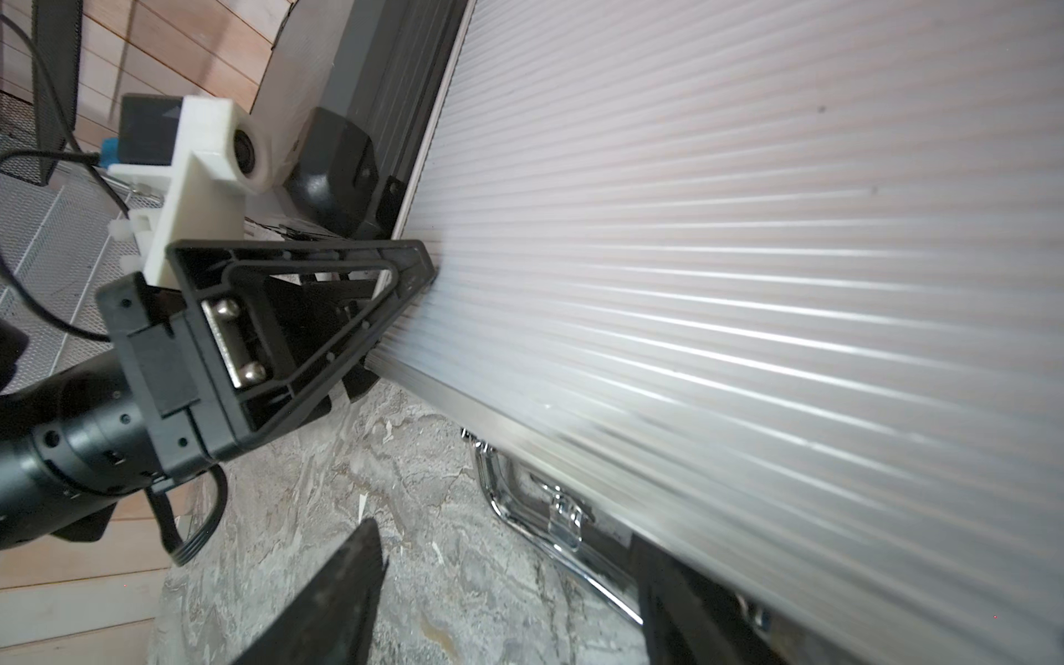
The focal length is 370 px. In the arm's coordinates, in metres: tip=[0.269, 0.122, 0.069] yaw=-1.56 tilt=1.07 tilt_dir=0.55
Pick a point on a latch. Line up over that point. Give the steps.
Latch: pixel (567, 518)
Going straight down, the gripper lands at: (514, 541)
Gap right in the picture ≈ -0.025 m (measured parallel to the ground, though from here the point appears right of the landing spot)
Gap up in the picture ≈ 0.002 m
Picture right, in the arm's axes = (cos(yaw), sin(yaw)) = (cos(-1.56), sin(-1.56)) = (0.011, -1.000)
Picture up, in the arm's axes = (-sin(yaw), cos(yaw)) = (1.000, 0.011)
Move = gap right * picture right + gap up * picture up = -0.025 * (0.011, -1.000) + 0.002 * (1.000, 0.011) = (0.002, 0.025) m
Target = tip + move = (0.269, 0.122) + (0.002, 0.025) = (0.271, 0.147) m
Length of the move = sqrt(0.002^2 + 0.025^2) = 0.025 m
Lined up to begin with (within 0.02 m)? 0.025 >= 0.02, so no
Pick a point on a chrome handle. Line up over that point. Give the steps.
Chrome handle: pixel (517, 518)
Going straight down, the gripper lands at: (514, 541)
Gap right in the picture ≈ -0.052 m
Gap up in the picture ≈ 0.002 m
Picture right, in the arm's axes = (cos(yaw), sin(yaw)) = (cos(-1.56), sin(-1.56)) = (0.011, -1.000)
Picture up, in the arm's axes = (-sin(yaw), cos(yaw)) = (1.000, 0.011)
Move = gap right * picture right + gap up * picture up = -0.052 * (0.011, -1.000) + 0.002 * (1.000, 0.011) = (0.001, 0.052) m
Target = tip + move = (0.269, 0.122) + (0.001, 0.052) = (0.270, 0.174) m
Length of the move = sqrt(0.001^2 + 0.052^2) = 0.052 m
Lined up to begin with (within 0.02 m)? 0.052 >= 0.02, so no
